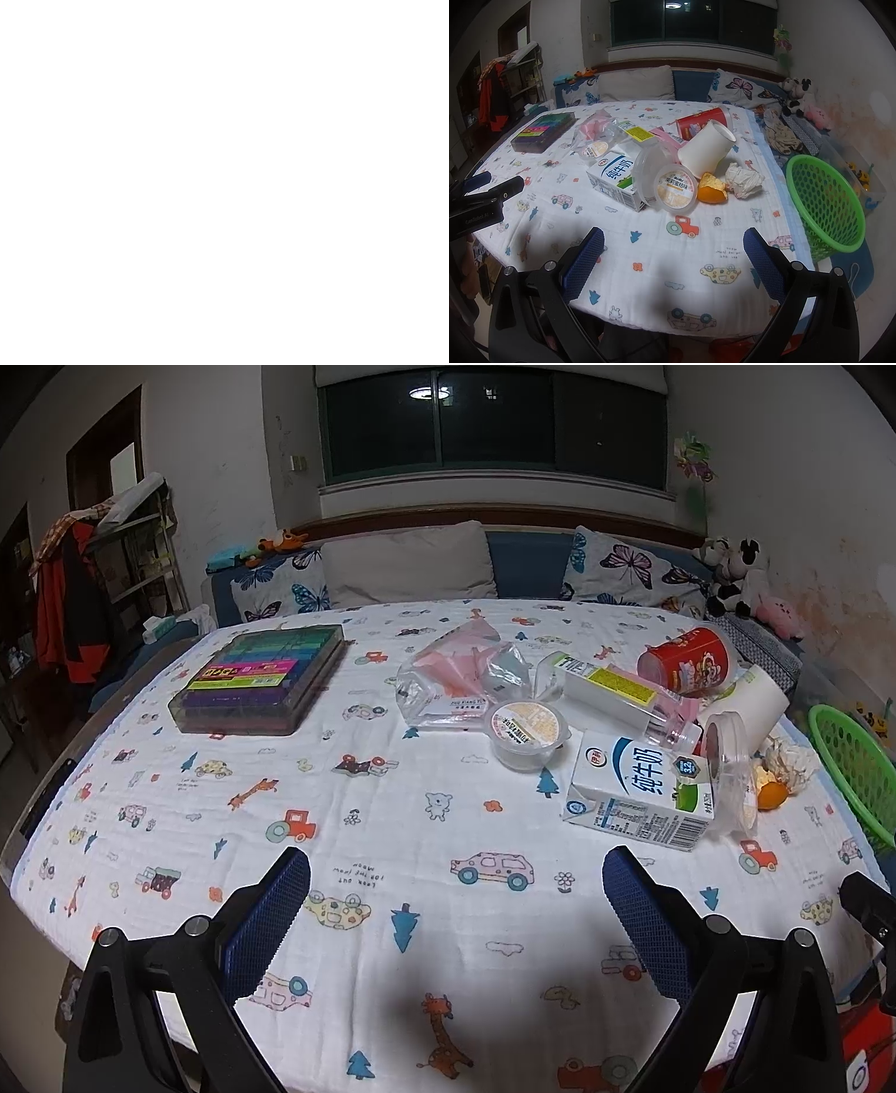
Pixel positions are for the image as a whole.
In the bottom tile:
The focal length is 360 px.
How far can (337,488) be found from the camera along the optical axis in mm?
1676

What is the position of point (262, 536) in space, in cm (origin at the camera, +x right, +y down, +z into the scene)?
(-83.5, -87.7, 131.4)

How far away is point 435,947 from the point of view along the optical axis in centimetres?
18.4

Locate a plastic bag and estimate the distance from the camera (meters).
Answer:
(455, 677), 0.342 meters

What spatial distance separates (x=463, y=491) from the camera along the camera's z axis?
1.663 meters

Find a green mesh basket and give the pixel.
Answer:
(860, 772)

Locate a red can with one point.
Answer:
[687, 665]

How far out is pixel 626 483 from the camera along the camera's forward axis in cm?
153.8

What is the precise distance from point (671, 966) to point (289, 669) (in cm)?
42.3

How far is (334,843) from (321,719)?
6.70 inches

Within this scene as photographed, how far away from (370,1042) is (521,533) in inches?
57.19

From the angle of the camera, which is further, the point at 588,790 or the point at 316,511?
the point at 316,511

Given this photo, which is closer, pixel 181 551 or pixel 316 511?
pixel 181 551

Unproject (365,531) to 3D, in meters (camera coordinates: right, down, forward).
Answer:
(-0.369, -0.895, 1.442)

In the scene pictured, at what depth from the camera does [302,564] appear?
1189 millimetres

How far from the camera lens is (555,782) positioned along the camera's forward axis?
28.2cm

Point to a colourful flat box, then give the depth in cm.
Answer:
(261,677), 37.5 cm

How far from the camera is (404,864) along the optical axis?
0.231 m

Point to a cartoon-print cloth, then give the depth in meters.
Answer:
(365, 818), 0.264 meters

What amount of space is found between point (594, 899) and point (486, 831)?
3.55 inches

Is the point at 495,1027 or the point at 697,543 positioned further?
the point at 697,543

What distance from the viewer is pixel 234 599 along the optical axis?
127.3cm

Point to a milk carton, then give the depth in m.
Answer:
[636, 795], 0.211 m
